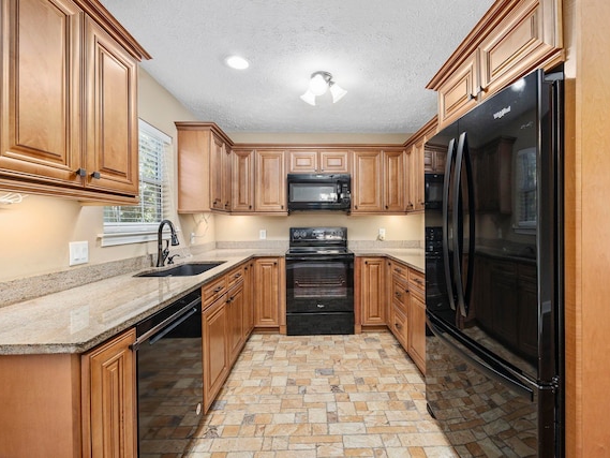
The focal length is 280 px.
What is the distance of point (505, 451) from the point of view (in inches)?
43.9

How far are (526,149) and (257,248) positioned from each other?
3294mm

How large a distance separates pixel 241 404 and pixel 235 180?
2424mm

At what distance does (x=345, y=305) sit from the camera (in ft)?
10.5

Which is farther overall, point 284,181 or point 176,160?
point 284,181

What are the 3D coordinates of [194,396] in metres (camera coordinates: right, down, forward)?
(-0.63, 0.96, 1.63)

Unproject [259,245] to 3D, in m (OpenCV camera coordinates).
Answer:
(-0.62, 0.22, 3.90)

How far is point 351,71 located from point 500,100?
4.89ft

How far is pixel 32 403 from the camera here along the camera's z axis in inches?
33.5

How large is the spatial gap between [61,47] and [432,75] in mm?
2437

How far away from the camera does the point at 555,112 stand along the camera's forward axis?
936 mm

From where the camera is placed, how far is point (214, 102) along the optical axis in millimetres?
2910

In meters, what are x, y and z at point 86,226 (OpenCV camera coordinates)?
(-1.31, -0.01, 1.72)

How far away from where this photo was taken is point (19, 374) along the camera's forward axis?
0.85 meters

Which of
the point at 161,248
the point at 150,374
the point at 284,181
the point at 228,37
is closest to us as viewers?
the point at 150,374

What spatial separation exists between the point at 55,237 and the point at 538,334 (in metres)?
2.22

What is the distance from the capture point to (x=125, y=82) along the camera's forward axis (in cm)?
149

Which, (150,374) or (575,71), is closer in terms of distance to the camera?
(575,71)

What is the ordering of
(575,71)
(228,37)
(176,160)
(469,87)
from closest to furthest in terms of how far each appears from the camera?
1. (575,71)
2. (469,87)
3. (228,37)
4. (176,160)

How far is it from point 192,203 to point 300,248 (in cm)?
147

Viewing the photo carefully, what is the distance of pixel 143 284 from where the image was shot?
5.36 ft

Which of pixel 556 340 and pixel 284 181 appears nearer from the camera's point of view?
pixel 556 340

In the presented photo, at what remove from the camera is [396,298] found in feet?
9.74
